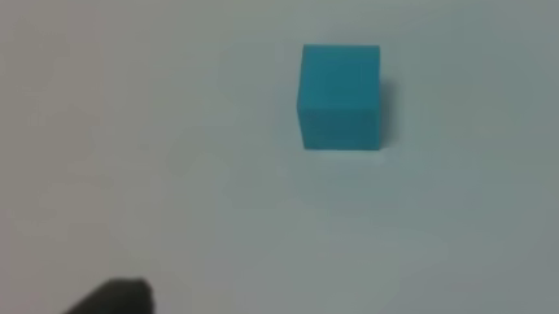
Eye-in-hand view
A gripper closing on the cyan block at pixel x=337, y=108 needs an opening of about 4 cm.
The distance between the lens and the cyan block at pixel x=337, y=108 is 36 cm.
